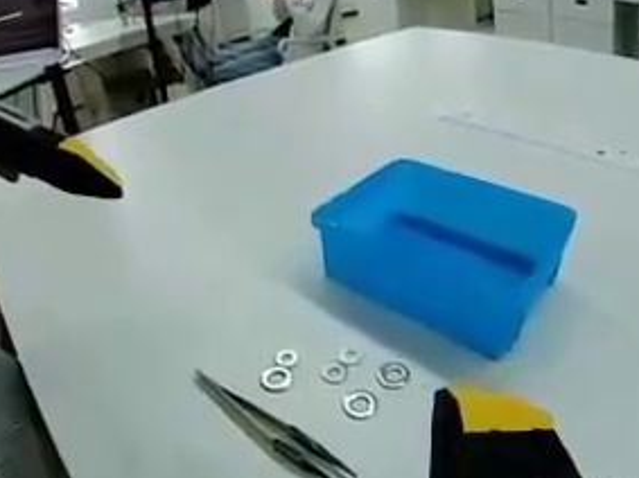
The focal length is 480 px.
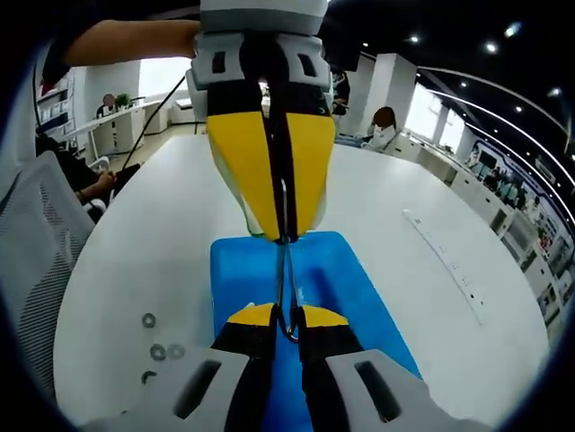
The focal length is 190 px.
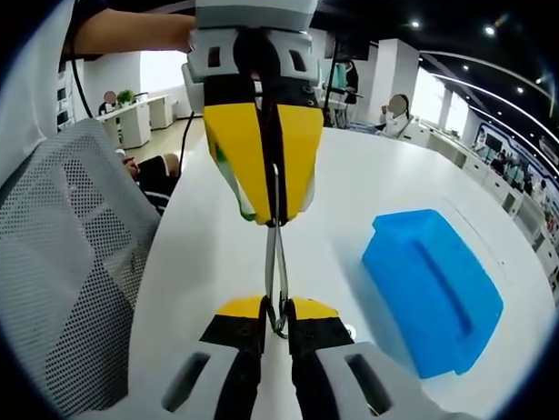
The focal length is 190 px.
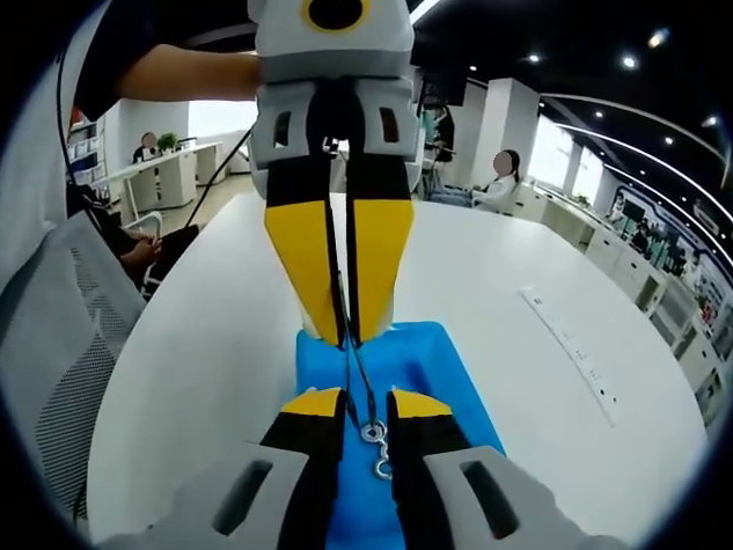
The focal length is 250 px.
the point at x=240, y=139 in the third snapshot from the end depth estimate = 6.4 centimetres
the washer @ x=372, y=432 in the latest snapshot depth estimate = 15.9 centimetres
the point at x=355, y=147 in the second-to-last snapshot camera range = 50.1 centimetres
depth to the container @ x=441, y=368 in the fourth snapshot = 18.7 centimetres
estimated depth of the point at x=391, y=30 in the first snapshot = 311.8 centimetres
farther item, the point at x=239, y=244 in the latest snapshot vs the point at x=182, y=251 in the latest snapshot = The point at x=182, y=251 in the latest snapshot
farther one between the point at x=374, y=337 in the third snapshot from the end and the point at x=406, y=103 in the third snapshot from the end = The point at x=406, y=103 in the third snapshot from the end
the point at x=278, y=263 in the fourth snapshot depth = 34.0 centimetres
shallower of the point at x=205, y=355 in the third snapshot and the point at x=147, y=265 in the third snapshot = The point at x=205, y=355 in the third snapshot
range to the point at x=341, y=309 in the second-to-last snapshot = 14.2 centimetres
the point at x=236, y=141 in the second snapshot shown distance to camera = 6.4 centimetres
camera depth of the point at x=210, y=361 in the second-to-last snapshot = 4.4 centimetres
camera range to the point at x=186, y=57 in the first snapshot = 227.0 centimetres
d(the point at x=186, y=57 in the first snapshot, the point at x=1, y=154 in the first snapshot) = 228.1 centimetres
